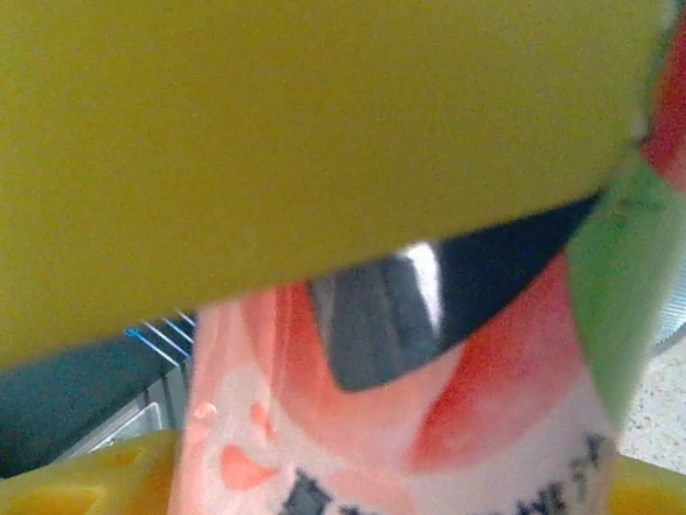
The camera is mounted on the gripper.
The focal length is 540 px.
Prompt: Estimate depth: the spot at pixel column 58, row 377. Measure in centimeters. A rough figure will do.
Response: 62

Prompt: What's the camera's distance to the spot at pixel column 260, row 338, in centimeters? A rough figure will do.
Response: 6

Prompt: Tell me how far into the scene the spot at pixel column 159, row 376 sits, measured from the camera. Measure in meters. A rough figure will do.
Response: 0.68

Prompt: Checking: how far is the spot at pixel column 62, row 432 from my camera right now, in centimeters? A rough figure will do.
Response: 67

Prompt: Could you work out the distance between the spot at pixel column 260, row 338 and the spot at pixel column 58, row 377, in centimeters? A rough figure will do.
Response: 66

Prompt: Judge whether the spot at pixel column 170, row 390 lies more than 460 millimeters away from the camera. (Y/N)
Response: Y.

